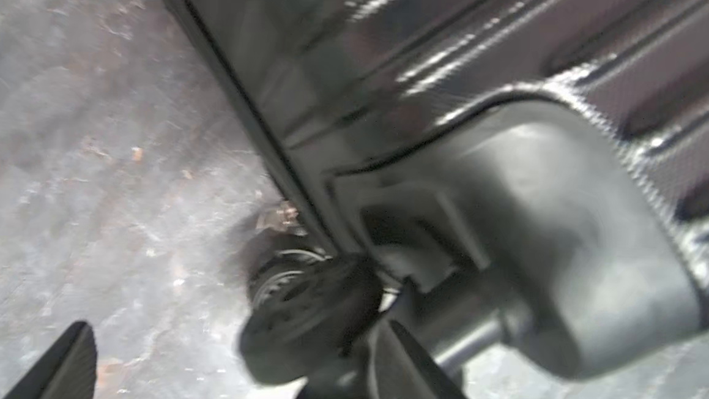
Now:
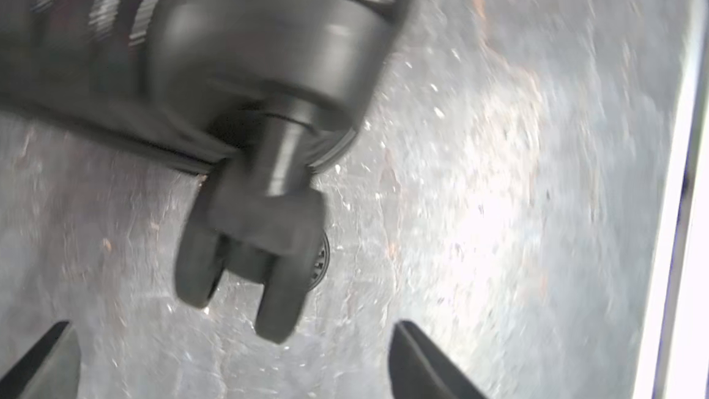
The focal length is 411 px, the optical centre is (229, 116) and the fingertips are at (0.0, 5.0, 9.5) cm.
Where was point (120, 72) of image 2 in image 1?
[387, 133]
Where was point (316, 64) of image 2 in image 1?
[584, 291]
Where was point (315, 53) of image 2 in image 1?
[588, 279]
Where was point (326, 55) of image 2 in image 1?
[597, 289]
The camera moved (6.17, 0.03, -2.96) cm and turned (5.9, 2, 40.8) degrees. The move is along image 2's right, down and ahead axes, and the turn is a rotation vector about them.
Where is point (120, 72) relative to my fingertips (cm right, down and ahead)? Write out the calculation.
Same point in image 1: (387, 133)
Lens distortion: small
Without the rotation = (387, 133) rotated by (-5.9, -2, -40.8) degrees = (359, 70)
Parallax in x = 359 - 120 = 239 px
Pixels from centre = 359 - 229 = 130 px
Depth = (focal length * move right - pixels from centre * move ahead) / parallax = (411 * 6.17 - 130 * (-2.96)) / 239 = (2535.87 - (-384.8)) / 239 = 2920.67 / 239 = 12.2 cm
Right of the camera = (x - centre x) * depth / focal length = (120 - 229) * 12.2 / 411 = -3.2 cm
Down from the camera = (y - centre y) * depth / focal length = (72 - 116) * 12.2 / 411 = -1.3 cm
From the fingertips = (right, down, depth) - fingertips = (-3.2, -1.3, 12.2) - (0.0, 5.0, 9.5) = (-3.2, -6.3, 2.7) cm
Between the fingers? no
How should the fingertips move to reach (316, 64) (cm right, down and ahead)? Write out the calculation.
Same point in image 1: (584, 291)
Lens distortion: small
Without the rotation = (584, 291) rotated by (-5.9, -2, -40.8) degrees = (607, 61)
Parallax in x = 607 - 316 = 291 px
Pixels from centre = 607 - 229 = 378 px
Depth = (focal length * move right - pixels from centre * move ahead) / parallax = (411 * 6.17 - 378 * (-2.96)) / 291 = (2535.87 - (-1118.88)) / 291 = 3654.75 / 291 = 12.6 cm
Right of the camera = (x - centre x) * depth / focal length = (316 - 229) * 12.6 / 411 = 2.7 cm
Down from the camera = (y - centre y) * depth / focal length = (64 - 116) * 12.6 / 411 = -1.6 cm
From the fingertips = (right, down, depth) - fingertips = (2.7, -1.6, 12.6) - (0.0, 5.0, 9.5) = (2.7, -6.6, 3.1) cm
Between the fingers? no
